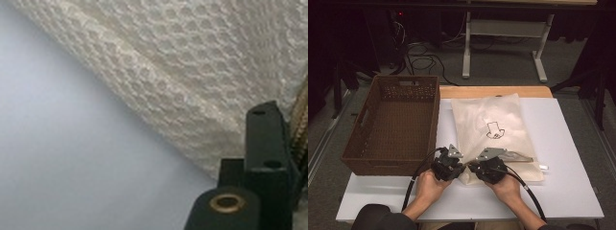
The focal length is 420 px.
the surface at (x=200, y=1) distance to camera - 10.8 centimetres.
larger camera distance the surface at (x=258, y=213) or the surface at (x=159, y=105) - The surface at (x=159, y=105).
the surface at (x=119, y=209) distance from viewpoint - 13.0 centimetres.
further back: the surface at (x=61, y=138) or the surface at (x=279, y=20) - The surface at (x=61, y=138).
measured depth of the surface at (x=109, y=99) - 14.3 centimetres.
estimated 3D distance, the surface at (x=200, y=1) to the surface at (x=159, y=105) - 2.9 centimetres.
